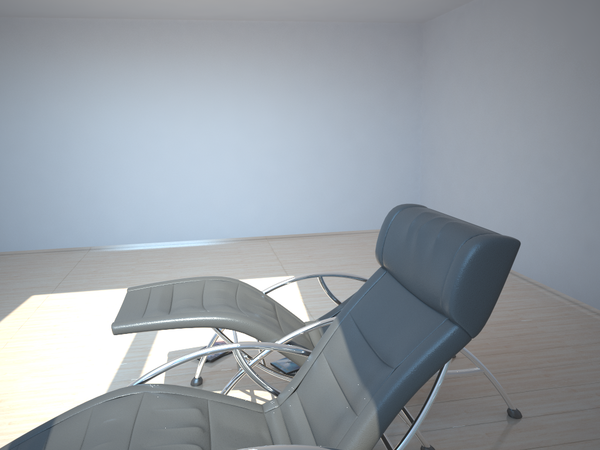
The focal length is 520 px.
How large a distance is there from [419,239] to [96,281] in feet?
14.7

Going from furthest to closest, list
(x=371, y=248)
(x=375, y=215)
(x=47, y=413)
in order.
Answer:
1. (x=375, y=215)
2. (x=371, y=248)
3. (x=47, y=413)

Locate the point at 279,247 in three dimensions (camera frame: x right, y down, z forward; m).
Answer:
(-0.27, 0.30, 6.86)

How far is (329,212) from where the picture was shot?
7.50 metres

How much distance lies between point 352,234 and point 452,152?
1859 mm

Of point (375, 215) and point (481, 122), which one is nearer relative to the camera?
point (481, 122)

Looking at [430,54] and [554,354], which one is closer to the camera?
[554,354]

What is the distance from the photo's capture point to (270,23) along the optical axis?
687 cm

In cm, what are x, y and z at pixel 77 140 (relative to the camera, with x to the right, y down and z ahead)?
(-287, -109, 669)

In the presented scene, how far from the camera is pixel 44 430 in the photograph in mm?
2036

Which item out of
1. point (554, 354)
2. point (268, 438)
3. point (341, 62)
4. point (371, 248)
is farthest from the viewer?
point (341, 62)

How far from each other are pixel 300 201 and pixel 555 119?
142 inches

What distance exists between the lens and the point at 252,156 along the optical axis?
714 cm

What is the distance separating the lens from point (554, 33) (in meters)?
4.63

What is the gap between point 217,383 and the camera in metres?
3.28

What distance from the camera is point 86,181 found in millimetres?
6805

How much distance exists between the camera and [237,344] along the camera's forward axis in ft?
7.37

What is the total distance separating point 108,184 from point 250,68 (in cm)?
243

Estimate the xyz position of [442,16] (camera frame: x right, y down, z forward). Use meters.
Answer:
(1.84, -2.69, 6.69)

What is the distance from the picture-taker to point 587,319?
4188 mm

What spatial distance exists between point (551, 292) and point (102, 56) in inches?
230

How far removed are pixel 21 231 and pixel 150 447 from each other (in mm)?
5896

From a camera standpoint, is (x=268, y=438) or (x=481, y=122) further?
(x=481, y=122)
